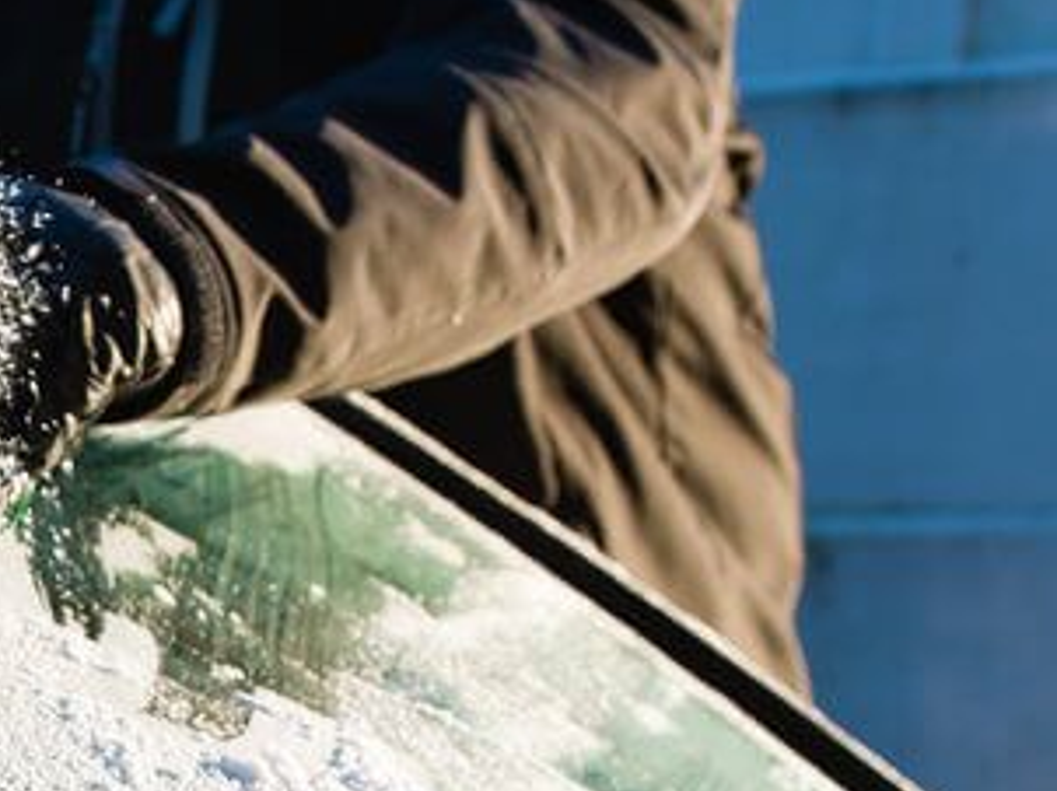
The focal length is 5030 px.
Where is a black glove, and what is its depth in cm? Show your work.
Location: (85, 323)
Endpoints: (61, 467), (103, 183)
Size in the image = √((103 − 61)² + (467 − 183)²) = 287 px
Real size ≈ 10.7 cm
Depth = focal length × real size ÷ size in the image = 5030 × 10.7 ÷ 287 = 187.5 cm
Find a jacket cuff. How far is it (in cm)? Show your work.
Location: (187, 278)
Endpoints: (120, 155), (211, 407)
Size in the image = √((211 − 120)² + (407 − 155)²) = 268 px
Real size ≈ 10.3 cm
Depth = focal length × real size ÷ size in the image = 5030 × 10.3 ÷ 268 = 193.3 cm
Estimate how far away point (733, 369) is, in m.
2.537
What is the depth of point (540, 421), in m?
2.447
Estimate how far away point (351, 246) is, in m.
2.078
